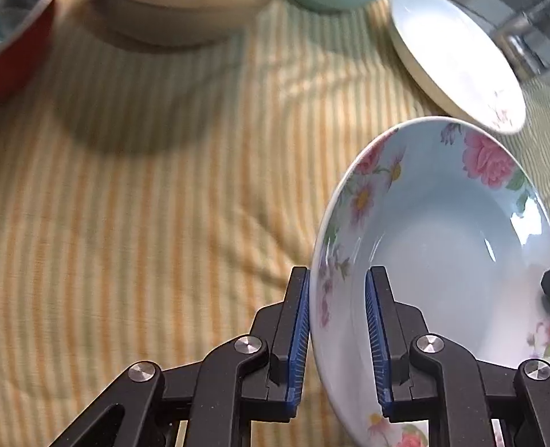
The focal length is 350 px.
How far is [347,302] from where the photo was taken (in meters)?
0.141

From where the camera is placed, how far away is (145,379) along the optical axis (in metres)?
0.074

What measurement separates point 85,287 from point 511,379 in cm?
17.1

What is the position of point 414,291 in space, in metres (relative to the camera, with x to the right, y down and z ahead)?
(0.068, 0.035, 0.163)

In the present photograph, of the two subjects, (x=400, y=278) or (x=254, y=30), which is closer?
(x=400, y=278)

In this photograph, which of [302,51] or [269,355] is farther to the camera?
[302,51]

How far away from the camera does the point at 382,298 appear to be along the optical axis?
0.102 meters

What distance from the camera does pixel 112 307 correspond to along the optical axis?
15.4 cm

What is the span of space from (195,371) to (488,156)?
17.7 centimetres

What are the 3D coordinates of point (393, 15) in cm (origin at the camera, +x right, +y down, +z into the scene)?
(9.2, -17.0, 24.0)

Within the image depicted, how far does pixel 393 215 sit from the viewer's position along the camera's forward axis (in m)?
0.159

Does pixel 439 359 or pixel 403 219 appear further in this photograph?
pixel 403 219

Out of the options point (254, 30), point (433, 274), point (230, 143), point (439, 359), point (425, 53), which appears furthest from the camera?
point (425, 53)

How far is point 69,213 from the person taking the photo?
6.18 inches

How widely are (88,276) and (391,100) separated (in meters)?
0.238

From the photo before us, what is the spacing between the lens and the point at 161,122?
0.184 meters

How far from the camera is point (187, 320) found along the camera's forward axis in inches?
6.47

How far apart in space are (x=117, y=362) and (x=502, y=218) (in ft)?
0.742

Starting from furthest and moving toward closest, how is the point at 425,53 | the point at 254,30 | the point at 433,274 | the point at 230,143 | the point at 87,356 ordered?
1. the point at 425,53
2. the point at 254,30
3. the point at 230,143
4. the point at 433,274
5. the point at 87,356

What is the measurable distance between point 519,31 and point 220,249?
44.9 cm

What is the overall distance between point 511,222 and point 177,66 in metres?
0.227

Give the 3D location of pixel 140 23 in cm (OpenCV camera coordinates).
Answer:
(-7.3, -9.8, 15.0)

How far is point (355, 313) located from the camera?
0.469 ft
